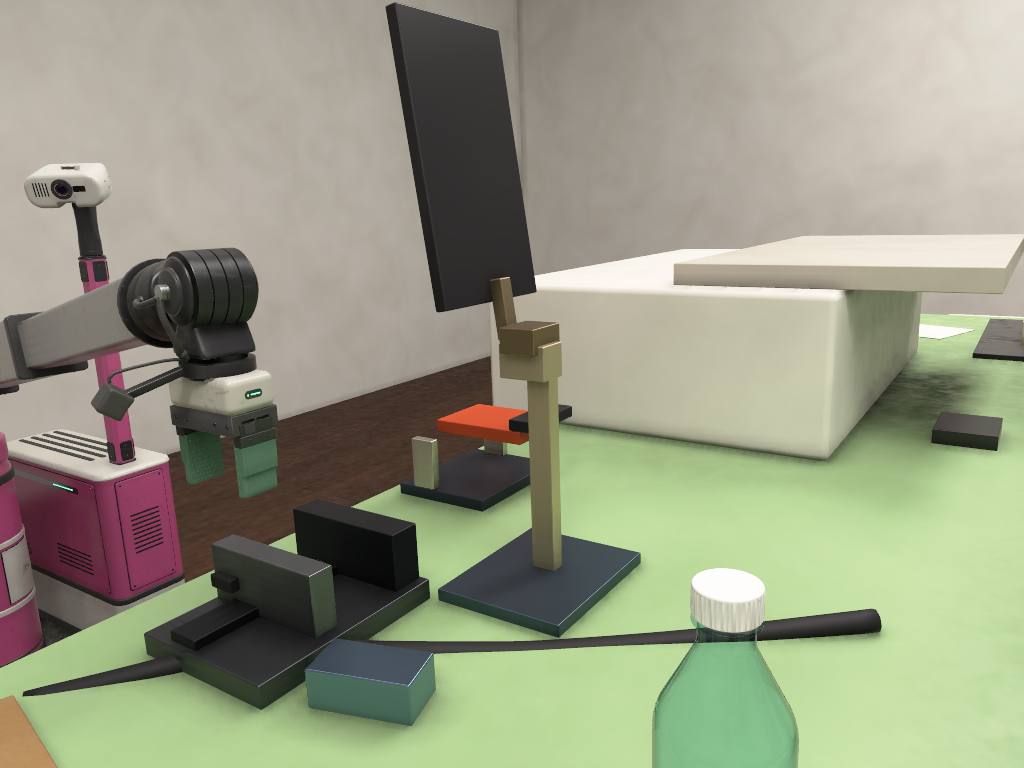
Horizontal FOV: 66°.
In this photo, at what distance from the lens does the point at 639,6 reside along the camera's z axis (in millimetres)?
5880

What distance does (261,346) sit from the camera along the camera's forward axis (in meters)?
4.65

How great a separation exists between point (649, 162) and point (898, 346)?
4.54 m

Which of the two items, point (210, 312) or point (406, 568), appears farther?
point (406, 568)

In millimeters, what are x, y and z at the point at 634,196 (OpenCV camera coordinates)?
(961, -1471, 6210)

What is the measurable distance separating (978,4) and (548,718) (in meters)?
5.53

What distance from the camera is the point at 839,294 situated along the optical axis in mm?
1276

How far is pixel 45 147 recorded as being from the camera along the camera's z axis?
355.5cm

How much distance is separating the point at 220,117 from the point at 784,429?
12.749 ft

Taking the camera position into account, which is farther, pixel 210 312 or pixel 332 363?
pixel 332 363

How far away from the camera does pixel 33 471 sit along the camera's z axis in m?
1.86

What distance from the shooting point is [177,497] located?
356.2 cm

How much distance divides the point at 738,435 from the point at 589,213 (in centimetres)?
529.2

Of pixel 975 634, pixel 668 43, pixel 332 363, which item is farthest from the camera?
pixel 668 43

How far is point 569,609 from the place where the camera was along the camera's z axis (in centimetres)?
84.3

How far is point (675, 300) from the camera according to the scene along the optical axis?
1395 millimetres

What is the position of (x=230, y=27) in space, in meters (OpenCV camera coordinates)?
(-1.521, -1.926, 4.275)

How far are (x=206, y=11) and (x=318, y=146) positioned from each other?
96.0cm

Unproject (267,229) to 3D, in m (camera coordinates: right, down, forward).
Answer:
(-1.422, -0.898, 4.603)

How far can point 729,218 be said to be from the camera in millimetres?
5832

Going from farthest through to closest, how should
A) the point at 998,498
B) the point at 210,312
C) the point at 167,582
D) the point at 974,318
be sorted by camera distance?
1. the point at 974,318
2. the point at 167,582
3. the point at 998,498
4. the point at 210,312

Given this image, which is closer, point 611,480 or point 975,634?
point 975,634

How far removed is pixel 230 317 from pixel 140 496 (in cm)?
122.8
